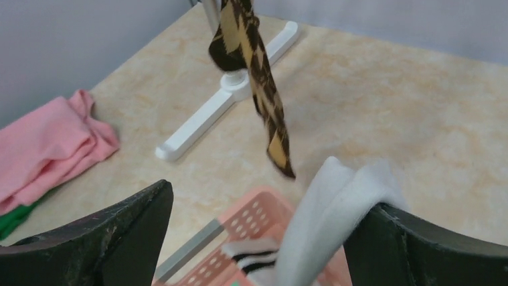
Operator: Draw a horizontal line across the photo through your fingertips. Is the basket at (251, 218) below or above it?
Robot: below
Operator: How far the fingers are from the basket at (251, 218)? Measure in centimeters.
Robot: 18.3 cm
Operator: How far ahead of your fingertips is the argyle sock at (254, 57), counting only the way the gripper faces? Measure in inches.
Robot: 5.5 in
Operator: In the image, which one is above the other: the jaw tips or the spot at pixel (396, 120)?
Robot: the spot at pixel (396, 120)
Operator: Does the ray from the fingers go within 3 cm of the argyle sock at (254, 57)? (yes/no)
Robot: yes
